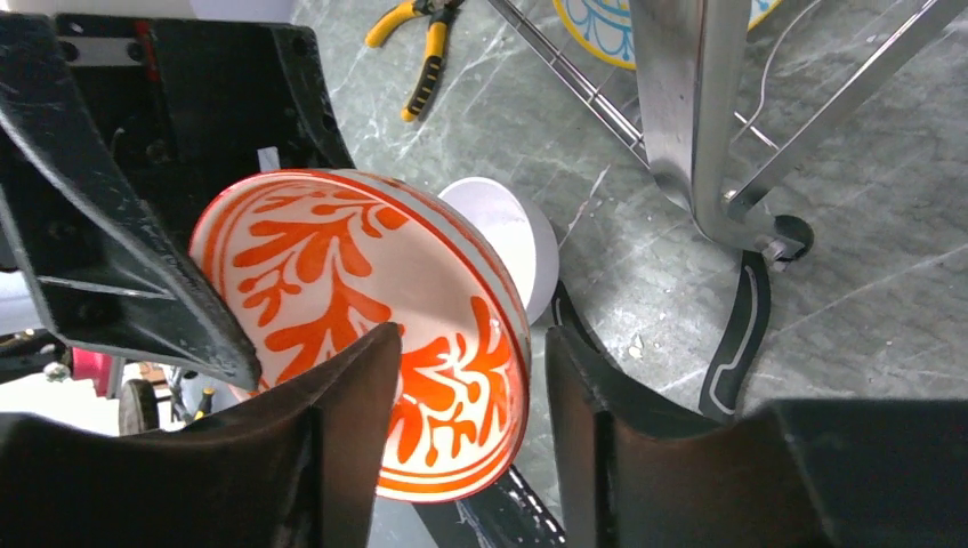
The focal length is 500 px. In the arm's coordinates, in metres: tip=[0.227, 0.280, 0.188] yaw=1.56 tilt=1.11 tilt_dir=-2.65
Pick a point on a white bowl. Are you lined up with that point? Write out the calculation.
White bowl: at (502, 214)
Spot straight below the gripper: (703, 312)
Error right in the picture ≈ -0.131 m
Error up in the picture ≈ 0.067 m
Picture right, in the arm's axes = (cos(yaw), sin(yaw)) = (cos(1.56), sin(1.56)) = (0.011, 1.000)
Picture up, in the arm's axes = (-sin(yaw), cos(yaw)) = (-1.000, 0.011)
Move = error right · picture right + error up · picture up = -0.131 · (0.011, 1.000) + 0.067 · (-1.000, 0.011) = (-0.068, -0.130) m
New position = tip + move = (0.227, 0.280) + (-0.068, -0.130) = (0.159, 0.150) m
Distance to move = √((-0.068)² + (-0.130)²) = 0.147 m
Lined up (within 0.02 m)? 0.147 ≥ 0.02, so no
